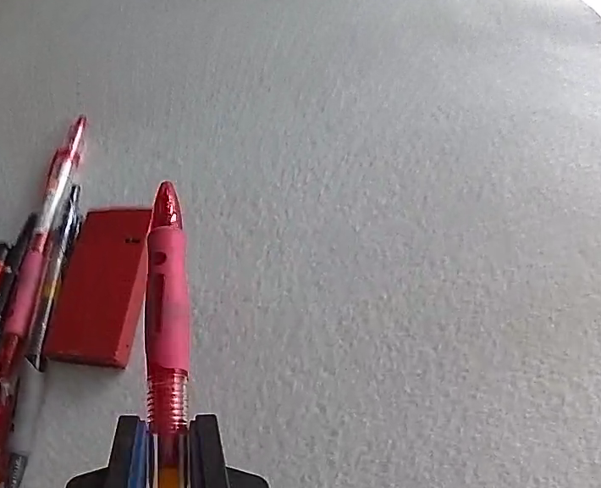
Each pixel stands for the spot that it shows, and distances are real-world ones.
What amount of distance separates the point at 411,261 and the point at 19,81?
0.264 metres

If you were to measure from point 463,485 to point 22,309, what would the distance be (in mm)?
175

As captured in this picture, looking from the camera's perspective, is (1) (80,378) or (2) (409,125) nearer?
(1) (80,378)

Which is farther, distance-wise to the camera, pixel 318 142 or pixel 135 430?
pixel 318 142

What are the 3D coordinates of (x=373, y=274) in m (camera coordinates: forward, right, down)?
(0.185, 0.026, 0.010)

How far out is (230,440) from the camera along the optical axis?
157mm

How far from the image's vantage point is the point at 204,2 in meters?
0.298

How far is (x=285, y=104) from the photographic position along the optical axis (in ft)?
0.776

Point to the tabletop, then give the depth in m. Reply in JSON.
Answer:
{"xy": [417, 143], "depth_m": 0.215}

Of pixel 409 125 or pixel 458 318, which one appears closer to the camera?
pixel 458 318

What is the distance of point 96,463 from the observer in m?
0.156

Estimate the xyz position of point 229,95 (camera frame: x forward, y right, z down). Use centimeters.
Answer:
(24.5, -3.2, -7.2)

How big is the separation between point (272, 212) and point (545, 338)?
113 mm

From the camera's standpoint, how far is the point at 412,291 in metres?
0.179

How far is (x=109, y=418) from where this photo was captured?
0.540 feet

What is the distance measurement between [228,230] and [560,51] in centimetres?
20.2

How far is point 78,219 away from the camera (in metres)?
0.215

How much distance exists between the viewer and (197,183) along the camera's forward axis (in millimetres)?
217
